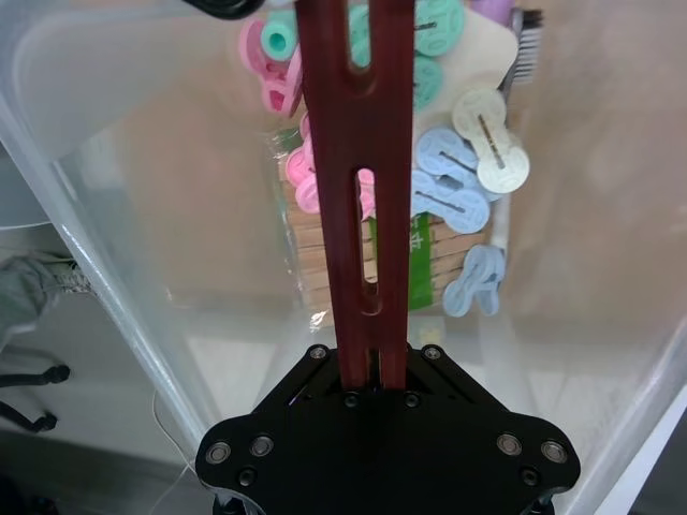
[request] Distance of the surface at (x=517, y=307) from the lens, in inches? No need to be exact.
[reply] 15 in
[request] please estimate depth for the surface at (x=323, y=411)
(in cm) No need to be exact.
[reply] 12 cm
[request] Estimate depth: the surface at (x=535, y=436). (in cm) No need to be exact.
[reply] 11 cm
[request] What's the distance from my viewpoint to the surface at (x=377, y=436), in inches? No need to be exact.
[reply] 4 in
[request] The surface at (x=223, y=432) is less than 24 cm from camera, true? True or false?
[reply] true
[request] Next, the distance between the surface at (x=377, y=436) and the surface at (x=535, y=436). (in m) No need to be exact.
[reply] 0.04 m
